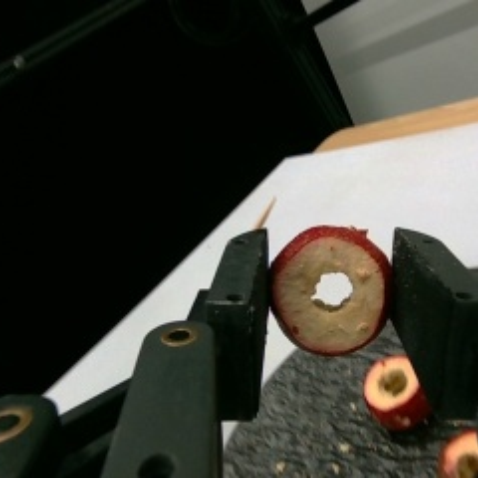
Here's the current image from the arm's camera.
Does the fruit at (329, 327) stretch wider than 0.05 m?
No
